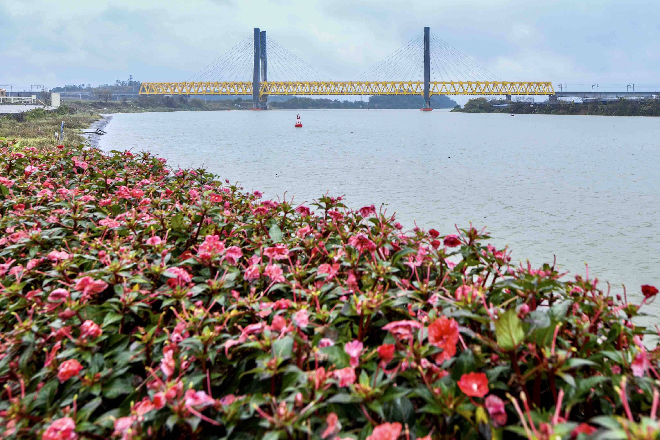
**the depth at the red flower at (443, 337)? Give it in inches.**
Roughly 33.7 inches.

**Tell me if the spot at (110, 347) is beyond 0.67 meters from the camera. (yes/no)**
yes

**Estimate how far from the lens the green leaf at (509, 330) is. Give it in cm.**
Close to 85.0 centimeters.

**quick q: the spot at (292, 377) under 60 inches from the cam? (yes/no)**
yes

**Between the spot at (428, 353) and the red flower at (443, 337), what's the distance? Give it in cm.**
About 3.0 centimeters apart.

